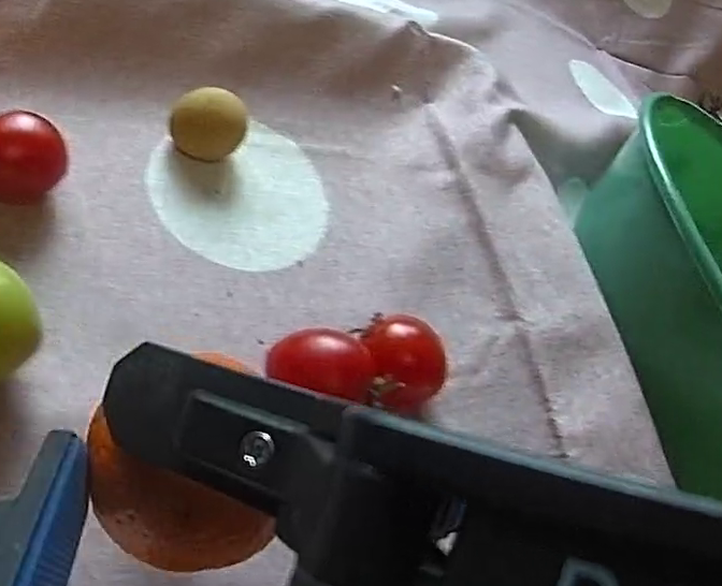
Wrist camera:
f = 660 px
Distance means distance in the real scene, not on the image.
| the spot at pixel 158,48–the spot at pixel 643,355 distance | 8.4 inches |
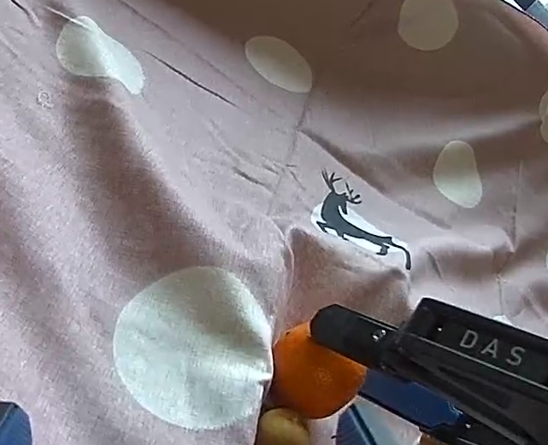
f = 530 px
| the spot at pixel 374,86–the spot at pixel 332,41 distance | 2.3 inches |
